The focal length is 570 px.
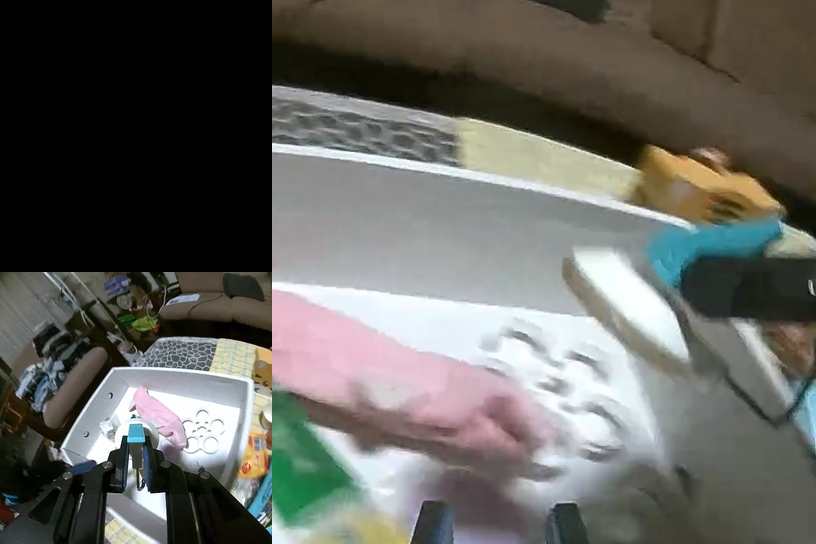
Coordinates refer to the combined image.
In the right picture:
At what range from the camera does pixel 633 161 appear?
1194mm

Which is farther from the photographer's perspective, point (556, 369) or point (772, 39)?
point (772, 39)

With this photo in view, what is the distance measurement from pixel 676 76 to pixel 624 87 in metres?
0.199

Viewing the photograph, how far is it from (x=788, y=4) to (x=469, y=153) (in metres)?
1.468

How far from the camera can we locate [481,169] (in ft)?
1.803

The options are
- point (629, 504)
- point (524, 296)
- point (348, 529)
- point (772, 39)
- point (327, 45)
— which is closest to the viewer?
point (348, 529)

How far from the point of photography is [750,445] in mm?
286

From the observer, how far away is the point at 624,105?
1.124 metres

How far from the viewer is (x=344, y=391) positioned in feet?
0.868

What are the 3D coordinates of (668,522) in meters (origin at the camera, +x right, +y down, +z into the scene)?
(0.077, 0.146, 0.309)

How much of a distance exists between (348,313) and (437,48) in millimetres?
789

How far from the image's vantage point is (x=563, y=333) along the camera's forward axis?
402mm

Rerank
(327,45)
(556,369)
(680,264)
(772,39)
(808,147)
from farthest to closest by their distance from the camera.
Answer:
(772,39) > (808,147) > (327,45) > (556,369) > (680,264)

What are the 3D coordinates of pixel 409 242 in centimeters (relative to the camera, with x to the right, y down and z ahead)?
(-8.3, -1.9, 34.6)

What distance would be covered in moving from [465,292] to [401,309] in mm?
47

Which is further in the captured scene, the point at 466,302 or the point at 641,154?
the point at 641,154

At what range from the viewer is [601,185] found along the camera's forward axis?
62.0cm

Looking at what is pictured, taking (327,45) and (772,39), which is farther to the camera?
(772,39)

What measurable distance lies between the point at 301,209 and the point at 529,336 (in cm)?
16.9

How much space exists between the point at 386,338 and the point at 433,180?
9.5cm

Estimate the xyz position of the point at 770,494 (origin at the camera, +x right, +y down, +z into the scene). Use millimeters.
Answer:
(121, 112, 264)

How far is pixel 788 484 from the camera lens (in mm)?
255

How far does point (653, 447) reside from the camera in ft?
1.155
